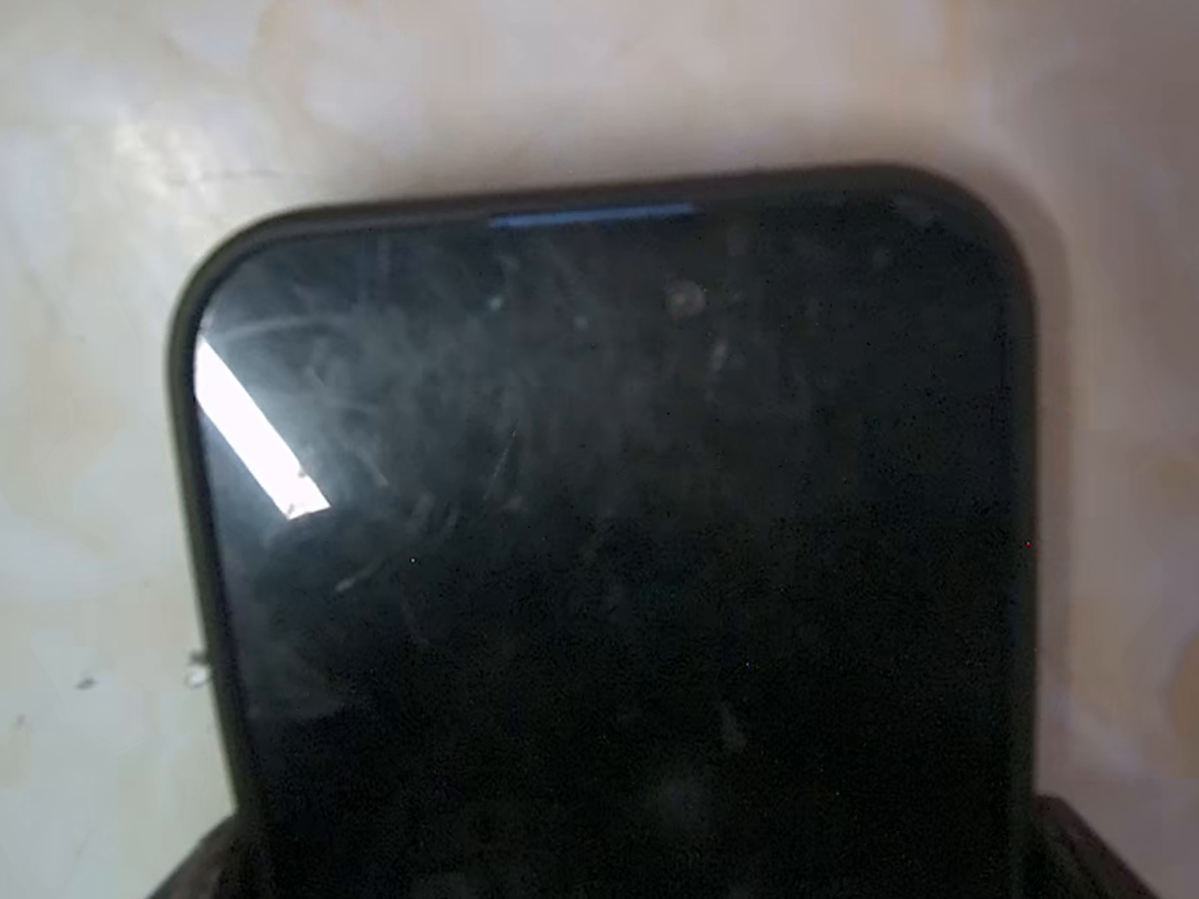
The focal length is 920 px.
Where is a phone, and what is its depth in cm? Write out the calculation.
Location: (606, 457)
Edge pixels: (214, 680), (1033, 680)
Size in pixels = 1033 - 214 = 819 px
Real size ~ 7.4 cm
Depth = focal length * real size / size in pixels = 920 * 7.4 / 819 = 8.3 cm
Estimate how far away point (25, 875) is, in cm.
10.3
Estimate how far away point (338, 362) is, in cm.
7.9
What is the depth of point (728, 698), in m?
0.082
